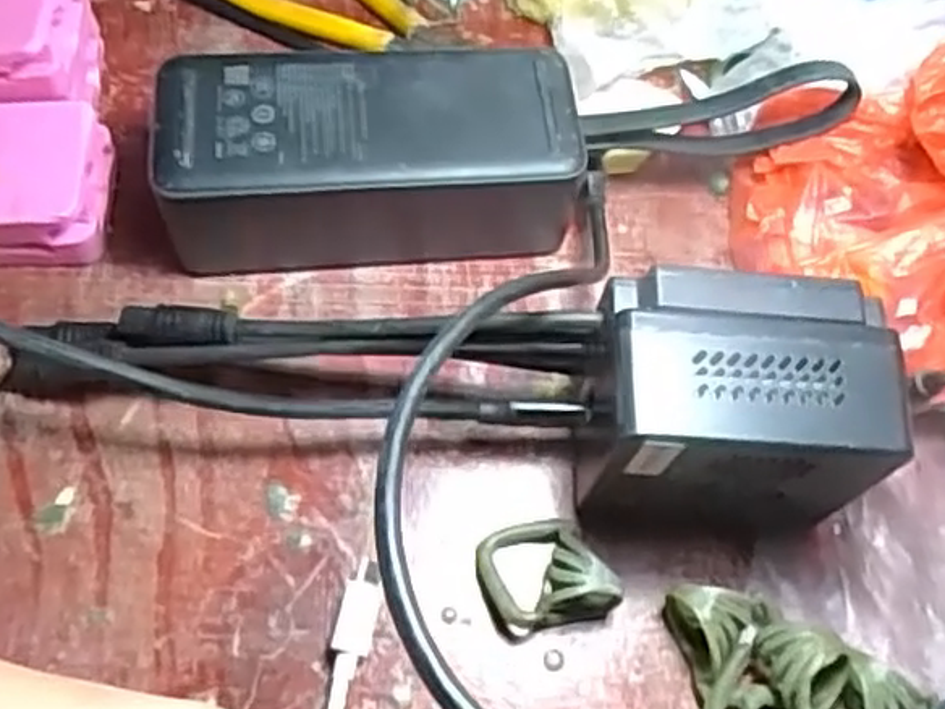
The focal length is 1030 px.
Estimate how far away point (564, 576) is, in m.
0.28
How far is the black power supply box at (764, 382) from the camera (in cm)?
29.2
